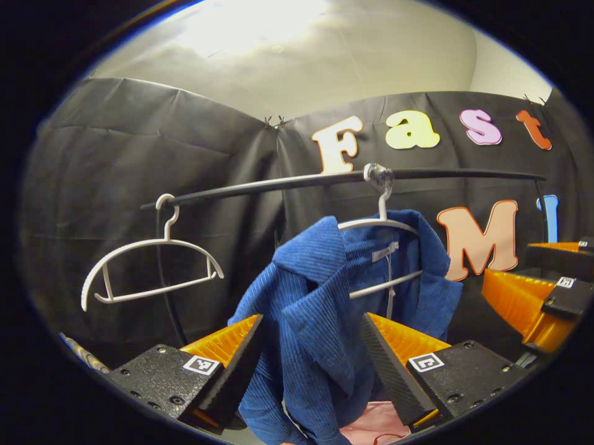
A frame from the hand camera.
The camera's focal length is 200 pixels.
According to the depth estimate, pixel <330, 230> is 7 inches from the camera.
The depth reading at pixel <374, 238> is 9 inches.
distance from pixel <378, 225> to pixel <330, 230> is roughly 4 inches
